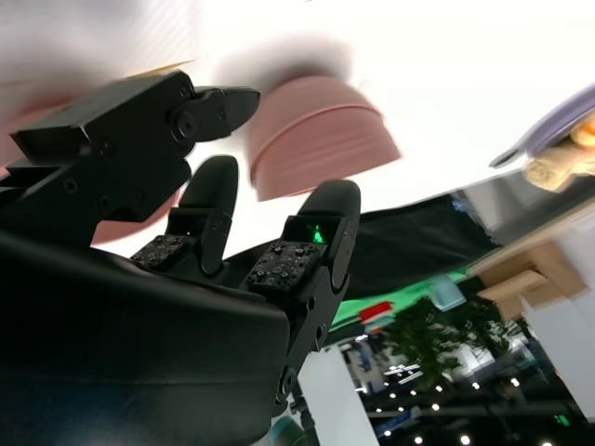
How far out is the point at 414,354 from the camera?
341.1 cm

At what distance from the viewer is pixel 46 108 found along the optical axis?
0.234 m

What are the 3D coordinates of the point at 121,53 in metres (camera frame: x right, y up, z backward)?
(-0.110, 0.106, -0.222)

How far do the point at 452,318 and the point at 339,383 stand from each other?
4.461 ft

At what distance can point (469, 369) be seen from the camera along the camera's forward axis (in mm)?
3871

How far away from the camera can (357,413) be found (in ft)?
12.148

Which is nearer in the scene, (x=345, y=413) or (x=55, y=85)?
(x=55, y=85)

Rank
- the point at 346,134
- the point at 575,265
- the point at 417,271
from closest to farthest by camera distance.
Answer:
the point at 346,134
the point at 417,271
the point at 575,265

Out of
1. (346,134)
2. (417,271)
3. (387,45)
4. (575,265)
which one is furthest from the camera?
(575,265)

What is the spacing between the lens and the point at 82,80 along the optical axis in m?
0.228

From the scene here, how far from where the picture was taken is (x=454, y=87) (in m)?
0.419

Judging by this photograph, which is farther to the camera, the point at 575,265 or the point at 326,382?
the point at 326,382

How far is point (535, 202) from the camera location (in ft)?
5.680

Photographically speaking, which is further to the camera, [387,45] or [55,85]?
[387,45]

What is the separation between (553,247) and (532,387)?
2491mm

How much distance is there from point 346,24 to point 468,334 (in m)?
3.420

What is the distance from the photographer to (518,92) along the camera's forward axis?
0.490 m

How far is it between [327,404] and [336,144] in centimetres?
396.6

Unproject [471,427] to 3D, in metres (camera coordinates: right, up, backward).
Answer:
(1.823, -2.154, -3.850)

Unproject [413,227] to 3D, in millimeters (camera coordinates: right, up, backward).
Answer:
(330, -5, -1070)

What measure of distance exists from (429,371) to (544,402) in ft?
3.964

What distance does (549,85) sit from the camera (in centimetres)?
50.7

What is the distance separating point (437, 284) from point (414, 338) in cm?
250.7
